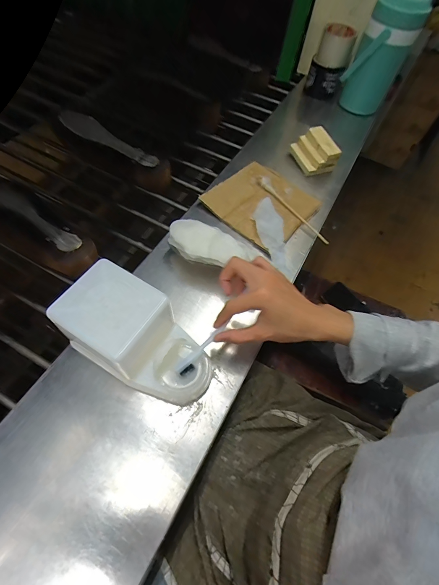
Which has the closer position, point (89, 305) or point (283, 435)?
point (89, 305)

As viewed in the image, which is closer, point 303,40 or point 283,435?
point 283,435

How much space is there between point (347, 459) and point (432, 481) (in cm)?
17.0

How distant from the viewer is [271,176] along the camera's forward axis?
0.61m

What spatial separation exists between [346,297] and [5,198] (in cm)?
75.5

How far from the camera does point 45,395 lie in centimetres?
37.4

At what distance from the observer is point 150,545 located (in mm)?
310

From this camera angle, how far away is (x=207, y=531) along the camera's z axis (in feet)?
1.39

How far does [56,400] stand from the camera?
0.37 metres

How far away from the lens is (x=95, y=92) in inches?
32.24

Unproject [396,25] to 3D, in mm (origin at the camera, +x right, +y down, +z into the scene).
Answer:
(358, -540, 591)

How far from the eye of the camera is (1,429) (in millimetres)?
352

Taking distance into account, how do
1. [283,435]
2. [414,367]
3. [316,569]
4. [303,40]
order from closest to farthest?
1. [316,569]
2. [414,367]
3. [283,435]
4. [303,40]

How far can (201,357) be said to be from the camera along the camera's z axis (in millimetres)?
378

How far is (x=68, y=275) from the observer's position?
0.50 m

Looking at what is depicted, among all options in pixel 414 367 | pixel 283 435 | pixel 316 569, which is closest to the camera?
pixel 316 569

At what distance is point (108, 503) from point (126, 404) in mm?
104

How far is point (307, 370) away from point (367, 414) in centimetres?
15.1

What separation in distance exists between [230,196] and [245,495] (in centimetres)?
50.8

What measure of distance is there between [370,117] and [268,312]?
2.449 ft

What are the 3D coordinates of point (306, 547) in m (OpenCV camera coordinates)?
(0.090, 0.264, 0.302)

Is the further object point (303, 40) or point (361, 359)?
point (303, 40)

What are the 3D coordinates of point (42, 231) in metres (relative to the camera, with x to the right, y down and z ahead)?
(-0.294, -0.101, 0.485)
